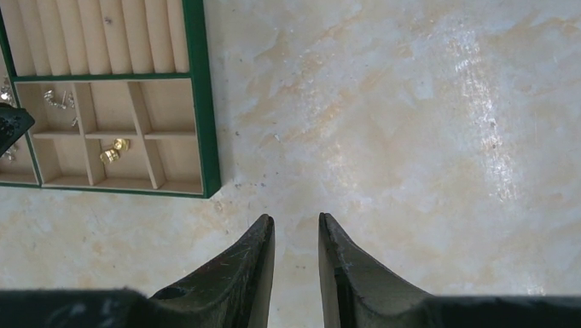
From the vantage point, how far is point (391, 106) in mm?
243

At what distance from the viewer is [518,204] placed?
0.24 meters

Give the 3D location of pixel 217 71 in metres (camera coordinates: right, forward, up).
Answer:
(-0.051, 0.265, 0.065)

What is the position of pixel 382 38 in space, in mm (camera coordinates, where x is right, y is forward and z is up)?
(59, 232, 79)

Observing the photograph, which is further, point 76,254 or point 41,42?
point 76,254

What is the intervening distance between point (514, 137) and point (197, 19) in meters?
0.22

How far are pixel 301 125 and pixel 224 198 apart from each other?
87 millimetres

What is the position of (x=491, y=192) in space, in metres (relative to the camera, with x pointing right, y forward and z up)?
(0.137, 0.244, -0.020)

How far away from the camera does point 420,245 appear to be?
26.8 cm

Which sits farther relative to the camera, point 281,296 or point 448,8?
point 281,296

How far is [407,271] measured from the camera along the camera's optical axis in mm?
277

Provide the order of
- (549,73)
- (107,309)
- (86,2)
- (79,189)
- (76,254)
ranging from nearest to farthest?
(107,309)
(549,73)
(86,2)
(79,189)
(76,254)

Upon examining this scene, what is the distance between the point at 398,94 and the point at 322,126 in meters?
0.06

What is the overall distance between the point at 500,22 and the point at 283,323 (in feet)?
0.92

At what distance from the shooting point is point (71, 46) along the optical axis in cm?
26.3

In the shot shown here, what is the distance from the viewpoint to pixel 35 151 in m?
0.29

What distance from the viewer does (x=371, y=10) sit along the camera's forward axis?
229 mm

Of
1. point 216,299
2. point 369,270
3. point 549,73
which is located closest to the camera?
point 216,299

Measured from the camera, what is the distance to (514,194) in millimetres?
241

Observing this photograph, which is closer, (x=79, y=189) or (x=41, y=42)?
(x=41, y=42)

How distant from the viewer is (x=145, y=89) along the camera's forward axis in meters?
0.27

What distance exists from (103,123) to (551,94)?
31.5 cm

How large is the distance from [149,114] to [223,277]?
0.735 ft
